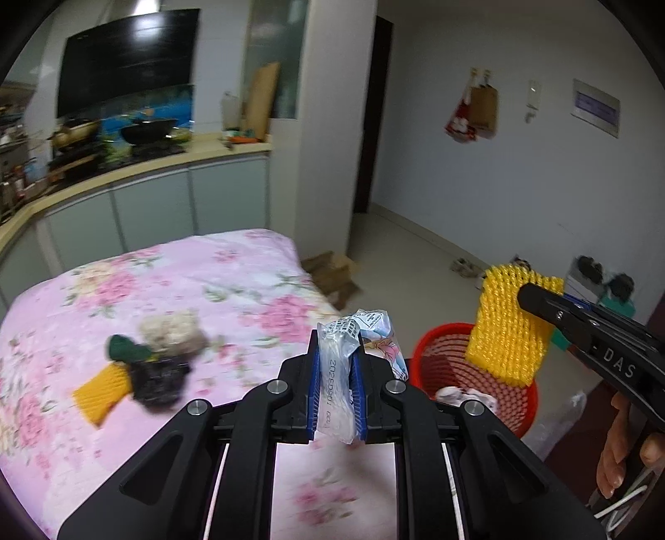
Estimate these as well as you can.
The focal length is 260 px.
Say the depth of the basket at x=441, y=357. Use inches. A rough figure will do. About 15 in.
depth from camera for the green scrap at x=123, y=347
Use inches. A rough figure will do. Somewhere near 8 in.
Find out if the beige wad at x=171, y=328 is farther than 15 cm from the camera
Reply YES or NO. YES
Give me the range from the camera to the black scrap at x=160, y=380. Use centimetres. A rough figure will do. Depth: 18 cm.
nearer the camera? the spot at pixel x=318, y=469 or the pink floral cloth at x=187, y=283 The closer one is the spot at pixel x=318, y=469.
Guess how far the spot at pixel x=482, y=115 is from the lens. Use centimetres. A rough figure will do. Depth: 128 cm.
